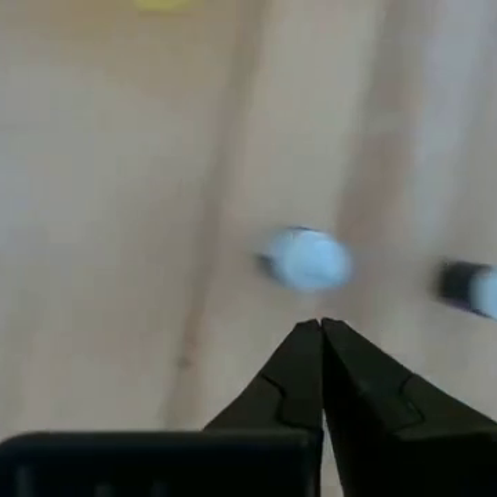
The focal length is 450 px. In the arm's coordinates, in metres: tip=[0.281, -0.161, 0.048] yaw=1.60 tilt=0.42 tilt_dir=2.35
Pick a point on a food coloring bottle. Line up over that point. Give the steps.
Food coloring bottle: pixel (304, 258)
Where the gripper would land: (255, 296)
Error right in the image ≈ 0.005 m
Error up in the image ≈ 0.016 m
Image right, in the arm's axes = (cos(yaw), sin(yaw)) = (cos(1.60), sin(1.60)) = (-0.029, 1.000)
Image up, in the arm's axes = (-sin(yaw), cos(yaw)) = (-1.000, -0.029)
Move = error right × image right + error up × image up = 0.005 × (-0.029, 1.000) + 0.016 × (-1.000, -0.029) = (-0.016, 0.005) m
New position = tip + move = (0.281, -0.161) + (-0.016, 0.005) = (0.265, -0.156) m
Distance to move = √((-0.016)² + 0.005²) = 0.017 m
Lined up to begin with (within 0.02 m)? 0.017 < 0.02, so yes
